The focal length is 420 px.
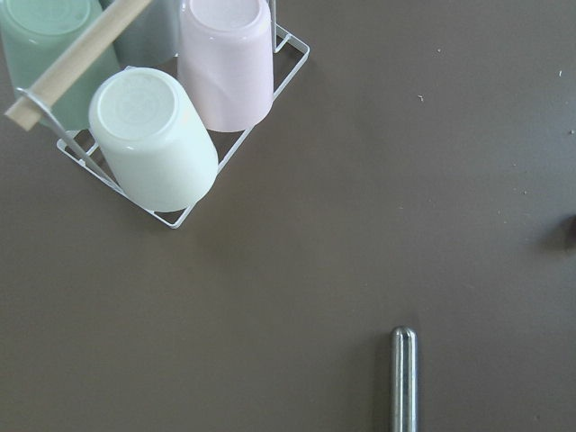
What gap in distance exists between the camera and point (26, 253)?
0.37 m

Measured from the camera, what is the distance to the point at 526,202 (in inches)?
17.23

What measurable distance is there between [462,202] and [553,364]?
18.0 centimetres

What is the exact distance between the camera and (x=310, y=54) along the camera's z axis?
0.44 metres

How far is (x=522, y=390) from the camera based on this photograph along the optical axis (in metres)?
0.40

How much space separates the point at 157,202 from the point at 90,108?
77mm

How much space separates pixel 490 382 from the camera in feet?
1.30

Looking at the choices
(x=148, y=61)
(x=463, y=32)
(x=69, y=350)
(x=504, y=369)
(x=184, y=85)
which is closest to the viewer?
(x=184, y=85)

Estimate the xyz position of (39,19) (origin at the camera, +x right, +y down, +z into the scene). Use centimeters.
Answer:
(-14.6, -11.7, 24.4)

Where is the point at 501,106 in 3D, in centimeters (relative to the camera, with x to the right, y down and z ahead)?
(23.3, -12.2, 45.6)

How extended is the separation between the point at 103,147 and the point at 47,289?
0.629ft

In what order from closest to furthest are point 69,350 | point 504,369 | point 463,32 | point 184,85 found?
point 184,85 < point 69,350 < point 504,369 < point 463,32

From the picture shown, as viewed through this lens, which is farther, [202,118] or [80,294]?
[80,294]

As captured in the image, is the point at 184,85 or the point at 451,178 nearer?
the point at 184,85

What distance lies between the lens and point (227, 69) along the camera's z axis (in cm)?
27.2

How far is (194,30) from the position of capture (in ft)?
0.85

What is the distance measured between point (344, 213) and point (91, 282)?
0.24m

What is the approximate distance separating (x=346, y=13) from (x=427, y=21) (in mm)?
94

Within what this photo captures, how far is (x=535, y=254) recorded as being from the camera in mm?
428

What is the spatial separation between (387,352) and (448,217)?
0.15 meters

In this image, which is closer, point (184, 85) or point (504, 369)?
point (184, 85)

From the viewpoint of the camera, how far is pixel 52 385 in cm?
35.1

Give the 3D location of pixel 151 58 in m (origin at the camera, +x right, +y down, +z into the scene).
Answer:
(-0.104, -0.122, 0.319)
